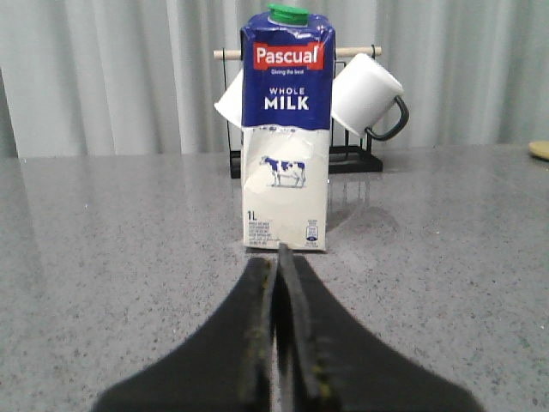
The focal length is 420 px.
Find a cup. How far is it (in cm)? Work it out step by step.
Location: (366, 90)
Endpoints: (346, 128), (392, 76)
Span in the image = √((392 - 346)² + (128 - 76)²) = 69 px
True span ≈ 8.9 cm
Distance = focal length × true span / span in the image = 420 × 8.9 / 69 = 54.2 cm
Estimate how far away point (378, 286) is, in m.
0.321
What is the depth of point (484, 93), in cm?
78.4
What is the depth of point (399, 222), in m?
0.440
